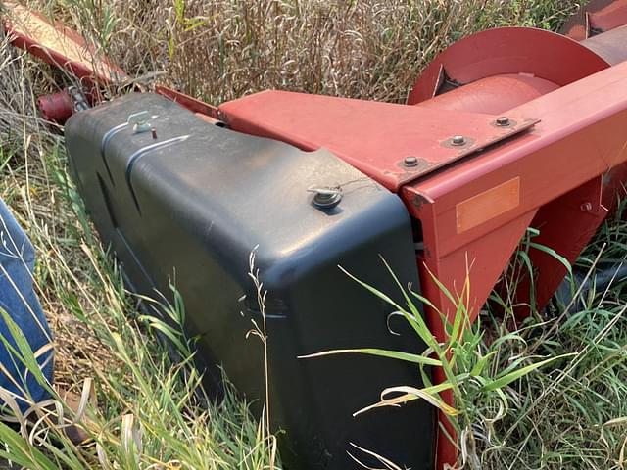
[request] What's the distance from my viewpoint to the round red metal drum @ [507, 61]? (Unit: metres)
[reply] The depth is 2.49 metres.
